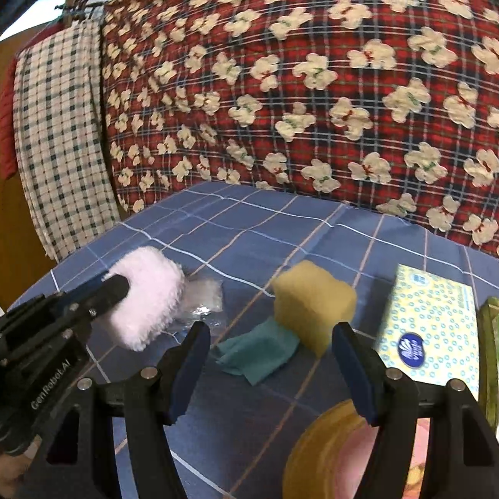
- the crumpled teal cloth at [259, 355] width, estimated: 40mm
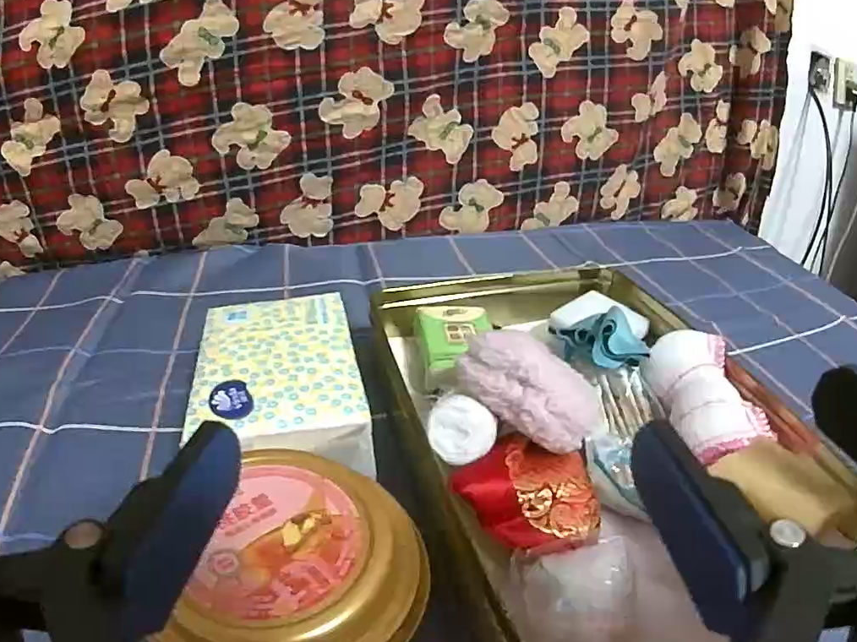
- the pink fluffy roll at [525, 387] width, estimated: 39mm
